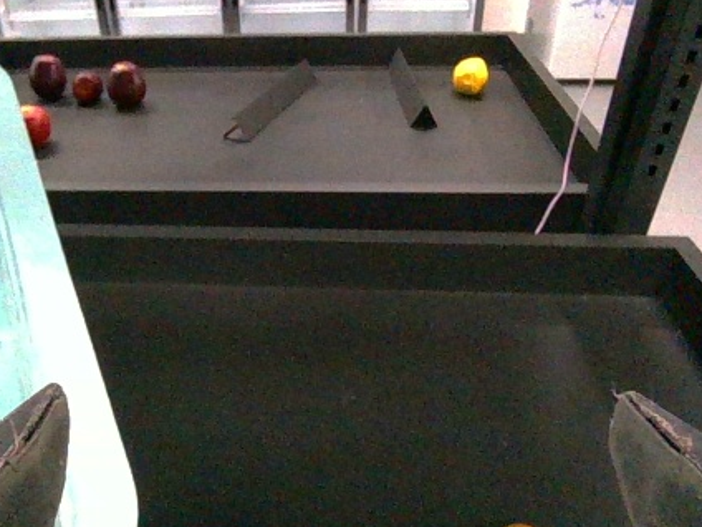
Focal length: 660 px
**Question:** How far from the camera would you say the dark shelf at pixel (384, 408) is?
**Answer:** Looks like 65 centimetres.

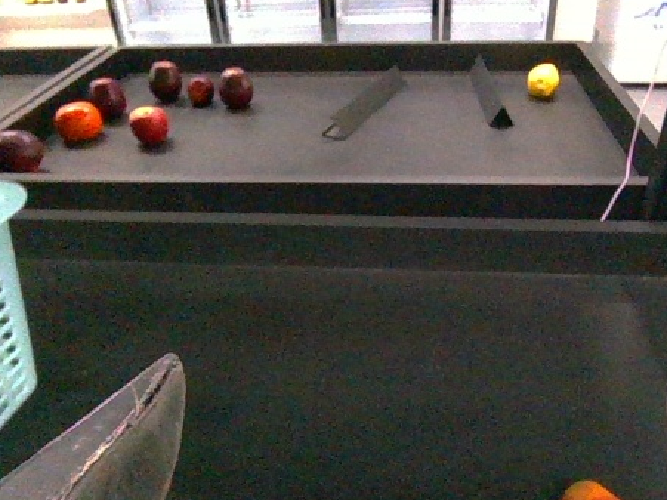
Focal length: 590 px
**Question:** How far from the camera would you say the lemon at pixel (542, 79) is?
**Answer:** Looks like 127 centimetres.

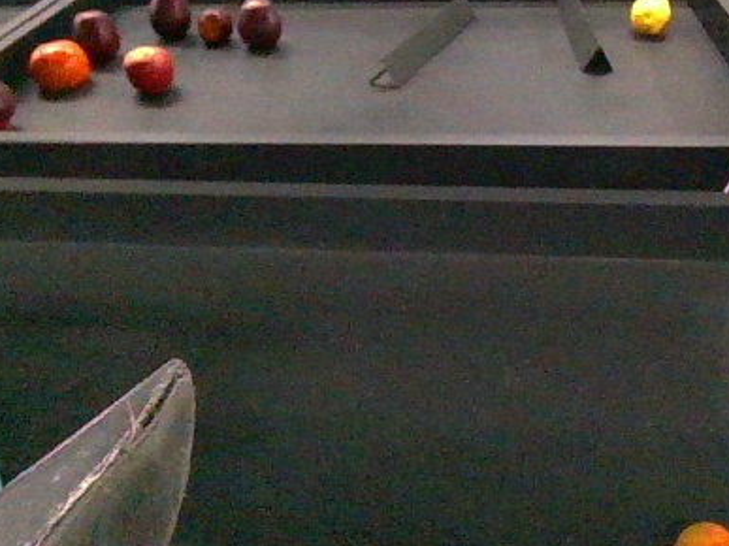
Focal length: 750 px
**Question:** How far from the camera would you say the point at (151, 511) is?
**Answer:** Looks like 9 centimetres.

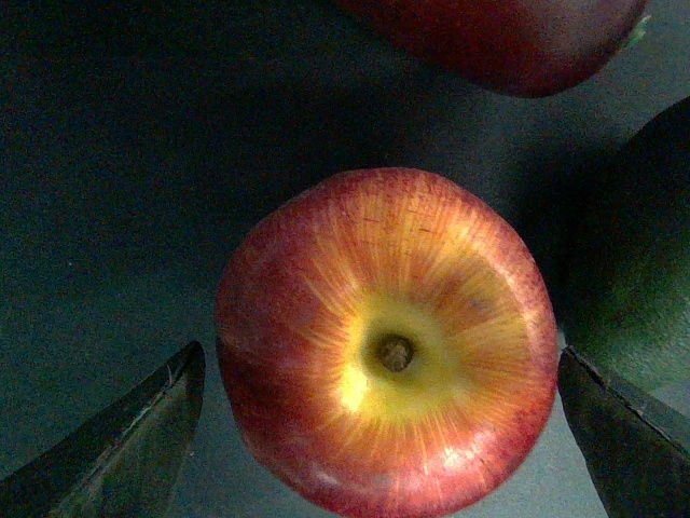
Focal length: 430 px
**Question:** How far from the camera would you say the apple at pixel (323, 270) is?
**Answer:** Looks like 8 centimetres.

